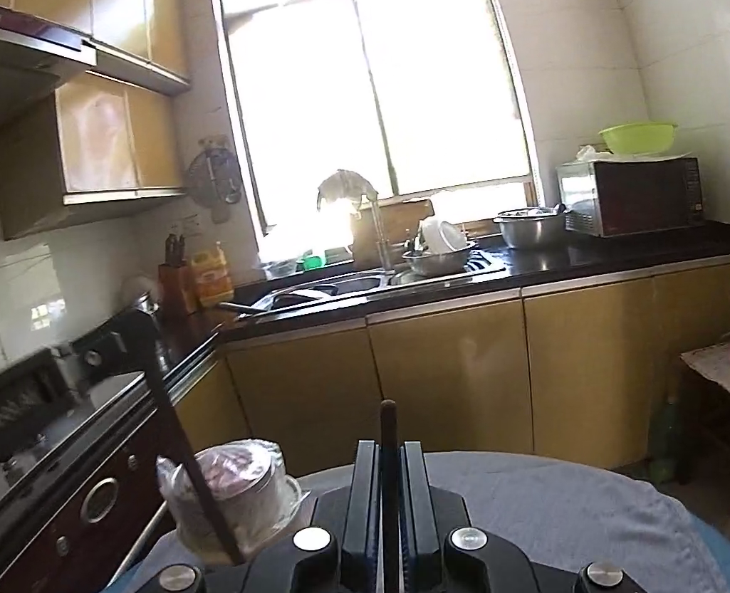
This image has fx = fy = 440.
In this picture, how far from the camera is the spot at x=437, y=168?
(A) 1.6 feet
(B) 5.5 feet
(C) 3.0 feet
B
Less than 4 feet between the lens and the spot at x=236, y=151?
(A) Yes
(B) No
B
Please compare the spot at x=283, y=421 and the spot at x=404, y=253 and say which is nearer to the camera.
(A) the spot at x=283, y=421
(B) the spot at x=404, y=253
A
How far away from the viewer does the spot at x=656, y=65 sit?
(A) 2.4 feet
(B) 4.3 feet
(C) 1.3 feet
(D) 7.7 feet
B
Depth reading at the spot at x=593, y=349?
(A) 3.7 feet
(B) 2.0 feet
A
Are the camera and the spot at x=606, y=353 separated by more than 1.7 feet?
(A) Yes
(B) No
A
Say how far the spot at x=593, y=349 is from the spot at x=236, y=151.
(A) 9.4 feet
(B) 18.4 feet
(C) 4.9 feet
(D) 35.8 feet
C
